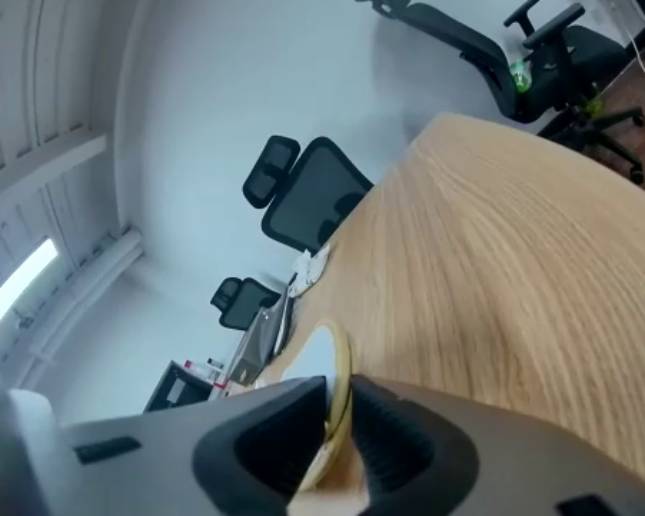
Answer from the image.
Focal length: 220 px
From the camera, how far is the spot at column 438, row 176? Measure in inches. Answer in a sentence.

Seen from the camera, the spot at column 438, row 176 lies at a depth of 10.4 in.

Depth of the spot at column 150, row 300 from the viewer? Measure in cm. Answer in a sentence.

The camera is separated from the spot at column 150, row 300 by 244.0 cm.

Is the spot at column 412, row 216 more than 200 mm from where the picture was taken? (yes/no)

Yes.

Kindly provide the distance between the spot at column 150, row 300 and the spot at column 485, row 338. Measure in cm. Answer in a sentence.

The 3D distance between the spot at column 150, row 300 and the spot at column 485, row 338 comes to 337.1 cm.

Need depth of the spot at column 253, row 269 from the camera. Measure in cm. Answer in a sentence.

From where the picture was taken, the spot at column 253, row 269 is about 206.5 cm away.

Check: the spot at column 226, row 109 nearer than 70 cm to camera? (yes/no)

No.

